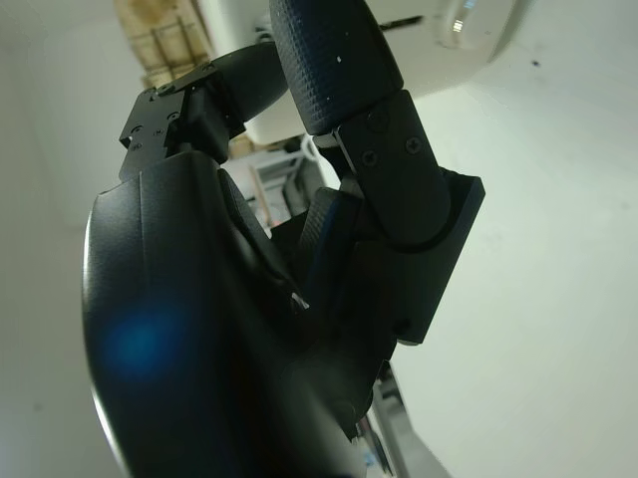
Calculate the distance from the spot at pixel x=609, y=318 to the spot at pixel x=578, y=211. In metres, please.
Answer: about 0.072 m
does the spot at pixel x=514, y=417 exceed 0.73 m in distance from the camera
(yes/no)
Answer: no
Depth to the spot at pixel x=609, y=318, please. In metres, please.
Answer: about 0.184 m
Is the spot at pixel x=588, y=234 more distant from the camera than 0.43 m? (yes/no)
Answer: no
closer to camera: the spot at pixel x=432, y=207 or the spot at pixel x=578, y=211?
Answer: the spot at pixel x=432, y=207
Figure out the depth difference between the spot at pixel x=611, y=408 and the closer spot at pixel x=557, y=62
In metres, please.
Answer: about 0.039 m
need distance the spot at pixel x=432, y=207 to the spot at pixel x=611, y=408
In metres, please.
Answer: about 0.258 m
